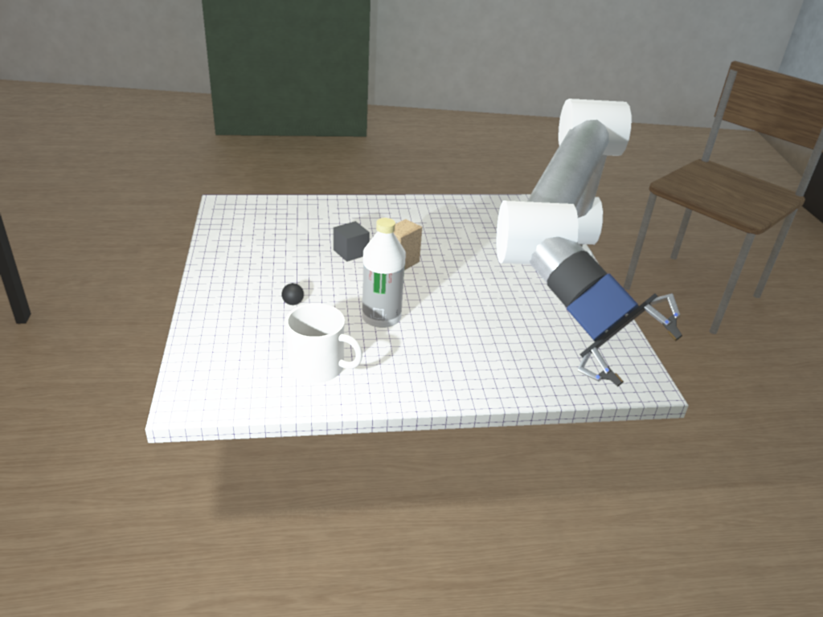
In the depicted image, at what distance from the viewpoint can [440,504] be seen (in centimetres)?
195.2

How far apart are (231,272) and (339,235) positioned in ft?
0.706

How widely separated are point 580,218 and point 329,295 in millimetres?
484

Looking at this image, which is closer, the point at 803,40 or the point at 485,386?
the point at 485,386

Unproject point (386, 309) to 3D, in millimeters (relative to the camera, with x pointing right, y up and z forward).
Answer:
(-43, -2, 1200)

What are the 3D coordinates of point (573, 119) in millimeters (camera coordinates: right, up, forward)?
(270, 315, 1186)

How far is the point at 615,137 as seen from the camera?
1197 millimetres

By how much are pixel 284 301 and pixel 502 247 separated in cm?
41.9

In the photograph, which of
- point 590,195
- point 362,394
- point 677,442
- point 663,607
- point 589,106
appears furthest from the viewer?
point 677,442

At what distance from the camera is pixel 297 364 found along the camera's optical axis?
3.548 ft

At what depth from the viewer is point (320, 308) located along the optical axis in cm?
111.8

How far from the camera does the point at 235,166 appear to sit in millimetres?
3607

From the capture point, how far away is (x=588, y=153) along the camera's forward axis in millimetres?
1131

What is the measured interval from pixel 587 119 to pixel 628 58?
344.0 cm

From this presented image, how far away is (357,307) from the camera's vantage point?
1266mm

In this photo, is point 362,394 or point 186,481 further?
point 186,481

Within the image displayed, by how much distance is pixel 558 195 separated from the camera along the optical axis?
3.443 ft
